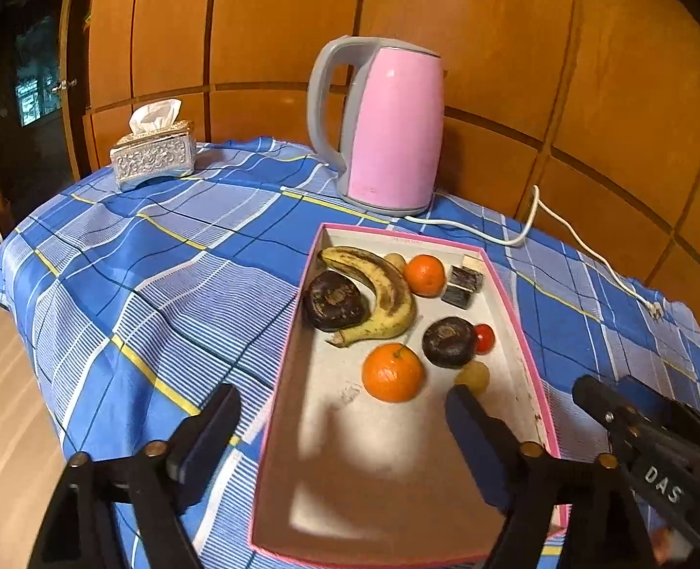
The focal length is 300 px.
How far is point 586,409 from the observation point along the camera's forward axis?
11.3 cm

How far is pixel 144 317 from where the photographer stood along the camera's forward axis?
0.682 feet

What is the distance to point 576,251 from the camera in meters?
0.444

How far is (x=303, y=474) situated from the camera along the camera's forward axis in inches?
5.86

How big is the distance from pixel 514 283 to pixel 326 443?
11.29 inches

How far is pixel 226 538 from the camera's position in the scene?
0.116 meters

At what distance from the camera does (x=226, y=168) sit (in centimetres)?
50.2

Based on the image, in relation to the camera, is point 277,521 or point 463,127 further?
point 463,127

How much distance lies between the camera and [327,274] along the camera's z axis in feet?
0.804

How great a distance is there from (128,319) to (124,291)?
48 millimetres

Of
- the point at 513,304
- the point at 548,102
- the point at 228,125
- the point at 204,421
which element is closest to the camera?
the point at 204,421

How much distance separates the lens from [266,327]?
0.774 feet

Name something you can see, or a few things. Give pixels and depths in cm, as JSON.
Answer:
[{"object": "banana", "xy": [384, 291], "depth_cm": 25.1}, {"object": "yellow-green fruit", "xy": [474, 376], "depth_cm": 19.4}, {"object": "pink-rimmed tray", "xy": [291, 369], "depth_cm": 19.7}, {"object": "silver tissue box", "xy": [155, 155], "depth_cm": 43.1}, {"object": "pink electric kettle", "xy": [389, 131], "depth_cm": 33.3}, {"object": "small red fruit", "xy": [484, 338], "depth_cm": 22.6}]

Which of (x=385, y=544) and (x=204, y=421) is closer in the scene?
(x=204, y=421)

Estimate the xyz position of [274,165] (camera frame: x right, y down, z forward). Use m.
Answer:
(-0.143, -0.230, 0.528)

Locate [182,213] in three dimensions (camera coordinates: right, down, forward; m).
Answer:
(-0.241, -0.107, 0.376)

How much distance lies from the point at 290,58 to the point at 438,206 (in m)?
0.436

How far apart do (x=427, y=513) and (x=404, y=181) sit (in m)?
0.363
